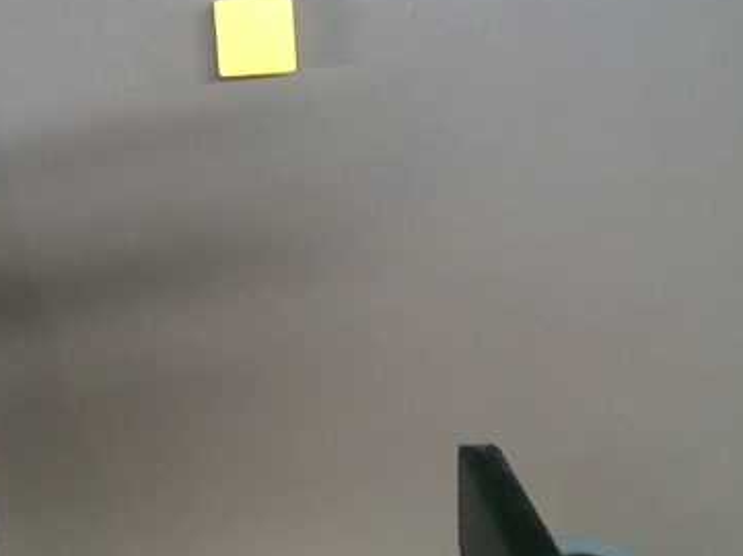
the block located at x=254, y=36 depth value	533 mm.
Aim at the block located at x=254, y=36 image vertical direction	Up.
